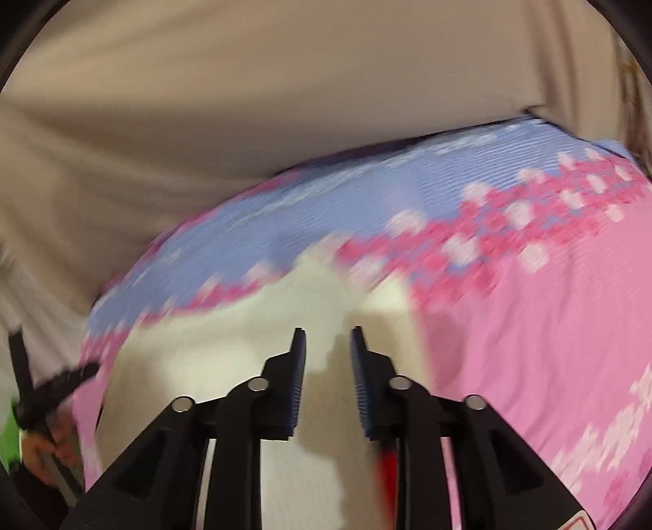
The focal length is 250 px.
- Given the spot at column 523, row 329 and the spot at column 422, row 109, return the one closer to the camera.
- The spot at column 523, row 329
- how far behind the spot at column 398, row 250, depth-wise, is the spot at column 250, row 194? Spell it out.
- One hundred ninety-one millimetres
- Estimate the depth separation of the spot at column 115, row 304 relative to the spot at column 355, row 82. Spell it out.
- Two hundred seventeen millimetres
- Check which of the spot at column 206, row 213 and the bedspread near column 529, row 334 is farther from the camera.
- The spot at column 206, row 213
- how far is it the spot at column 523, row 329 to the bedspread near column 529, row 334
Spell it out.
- Seven millimetres
